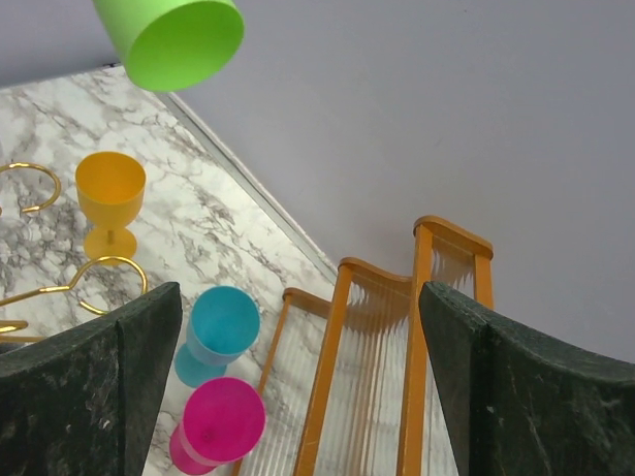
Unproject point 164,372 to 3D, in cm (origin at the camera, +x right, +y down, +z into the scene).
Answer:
(-4.9, 4.3, 13.0)

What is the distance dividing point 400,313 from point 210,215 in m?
0.375

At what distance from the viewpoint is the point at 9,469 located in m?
0.068

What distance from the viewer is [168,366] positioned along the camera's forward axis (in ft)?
0.444

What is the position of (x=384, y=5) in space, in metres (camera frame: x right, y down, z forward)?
(0.085, -0.296, 0.513)

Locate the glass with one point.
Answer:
[168,31]

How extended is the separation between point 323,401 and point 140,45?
0.394 meters

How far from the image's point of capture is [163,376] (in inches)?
5.08

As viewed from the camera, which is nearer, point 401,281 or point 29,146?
point 401,281

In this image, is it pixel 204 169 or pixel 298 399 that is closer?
pixel 298 399

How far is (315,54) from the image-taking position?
61.1cm

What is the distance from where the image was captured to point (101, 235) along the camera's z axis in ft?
2.040

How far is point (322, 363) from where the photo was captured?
49.1 centimetres

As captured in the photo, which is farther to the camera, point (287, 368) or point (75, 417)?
point (287, 368)

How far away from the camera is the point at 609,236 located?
18.50 inches

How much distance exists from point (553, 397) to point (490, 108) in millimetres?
491

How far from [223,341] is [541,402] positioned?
502mm

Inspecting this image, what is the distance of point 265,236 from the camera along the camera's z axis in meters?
0.762
